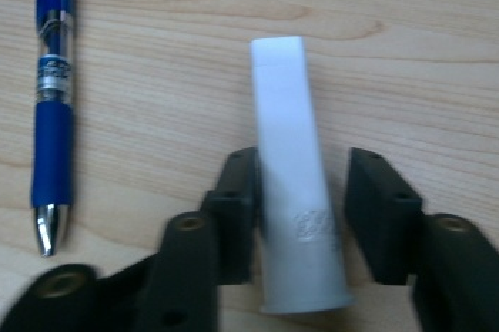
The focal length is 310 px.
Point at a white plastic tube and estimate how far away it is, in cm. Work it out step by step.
Position in the image: (294, 175)
Opposite edges: (296, 38), (306, 311)
Apparent size = sqrt((306 - 296)**2 + (311 - 38)**2) = 273 px
Real size ~ 8.7 cm
Depth = focal length * real size / apparent size = 310 * 8.7 / 273 = 9.9 cm
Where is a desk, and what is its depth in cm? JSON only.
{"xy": [469, 76], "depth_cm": 12.8}
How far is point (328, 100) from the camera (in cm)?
12.4
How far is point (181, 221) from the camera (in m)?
0.07
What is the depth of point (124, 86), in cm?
12.6
